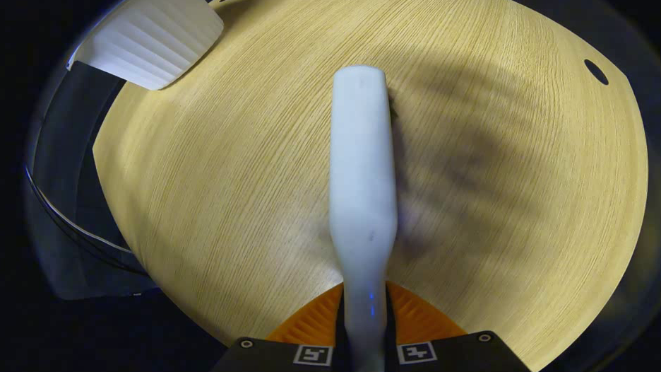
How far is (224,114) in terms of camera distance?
196 millimetres

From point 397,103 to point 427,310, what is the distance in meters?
0.165

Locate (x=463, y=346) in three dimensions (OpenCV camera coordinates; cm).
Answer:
(4.9, 7.1, 5.4)

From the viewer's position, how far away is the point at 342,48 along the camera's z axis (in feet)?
0.591

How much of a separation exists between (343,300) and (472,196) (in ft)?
0.404

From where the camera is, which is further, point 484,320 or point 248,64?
point 248,64

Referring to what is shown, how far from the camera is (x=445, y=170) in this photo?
15.1 cm

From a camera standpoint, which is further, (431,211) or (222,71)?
(222,71)

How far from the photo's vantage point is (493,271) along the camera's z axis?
131 mm

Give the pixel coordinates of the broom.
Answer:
(362, 170)

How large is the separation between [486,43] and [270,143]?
0.832 feet

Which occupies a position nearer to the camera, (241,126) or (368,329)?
(368,329)

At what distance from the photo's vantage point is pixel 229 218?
0.599ft

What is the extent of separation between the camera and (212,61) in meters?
0.219

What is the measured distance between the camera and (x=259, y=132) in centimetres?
18.4

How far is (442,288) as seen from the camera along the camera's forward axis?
140mm

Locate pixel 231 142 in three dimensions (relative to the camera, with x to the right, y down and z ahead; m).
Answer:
(-0.091, -0.045, 0.190)

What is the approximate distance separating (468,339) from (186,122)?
1.009ft
